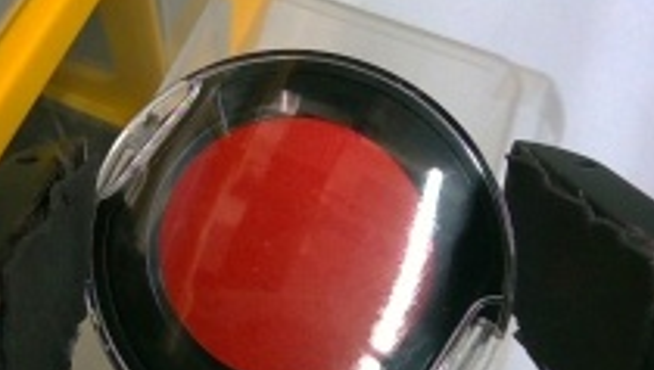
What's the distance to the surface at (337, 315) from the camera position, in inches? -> 3.3 inches
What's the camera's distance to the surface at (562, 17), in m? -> 0.292 metres
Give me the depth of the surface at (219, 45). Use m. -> 0.157 metres
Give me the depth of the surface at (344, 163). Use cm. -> 8.9 centimetres
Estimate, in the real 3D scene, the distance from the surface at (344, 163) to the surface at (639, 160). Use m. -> 0.209 metres
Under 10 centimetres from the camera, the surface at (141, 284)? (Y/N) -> Y
